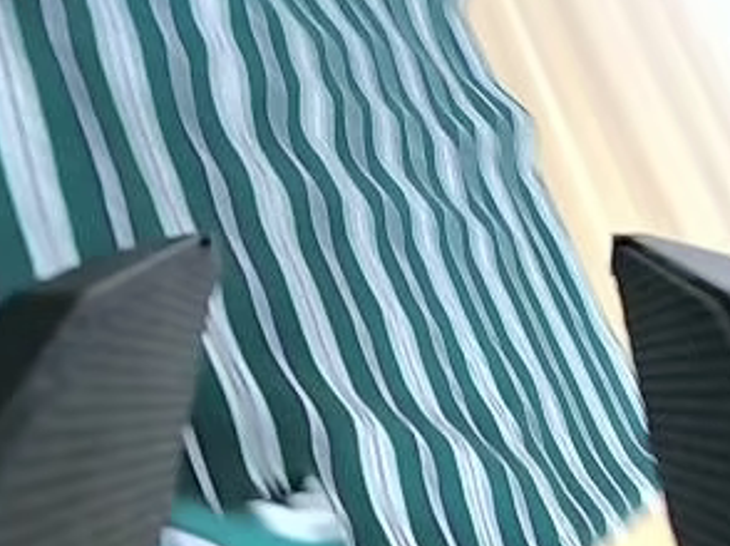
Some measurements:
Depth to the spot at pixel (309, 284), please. 238mm
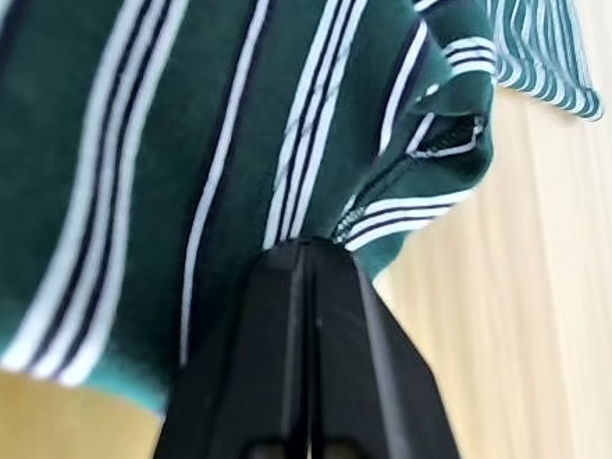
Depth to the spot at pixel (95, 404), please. 86mm
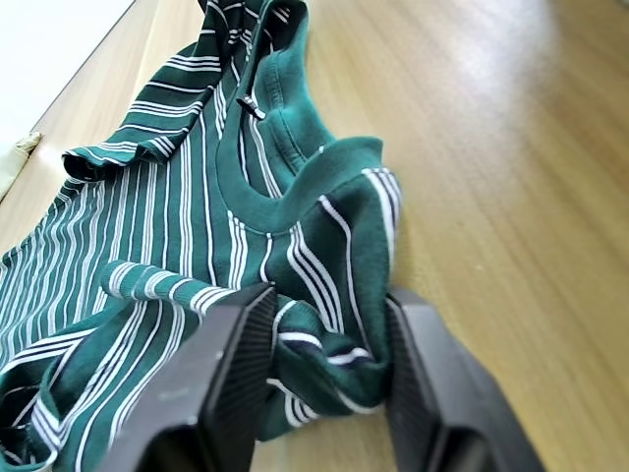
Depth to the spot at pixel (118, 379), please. 139mm
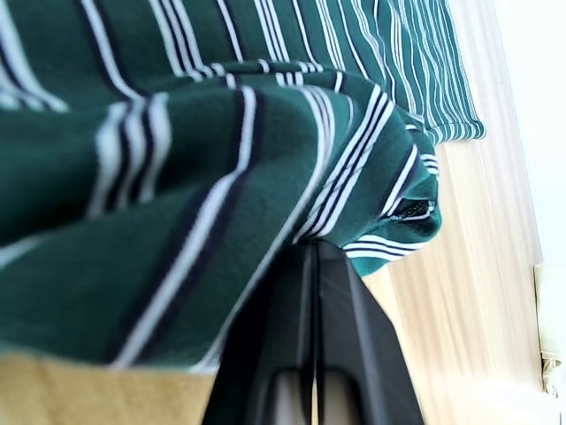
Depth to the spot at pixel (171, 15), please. 87mm
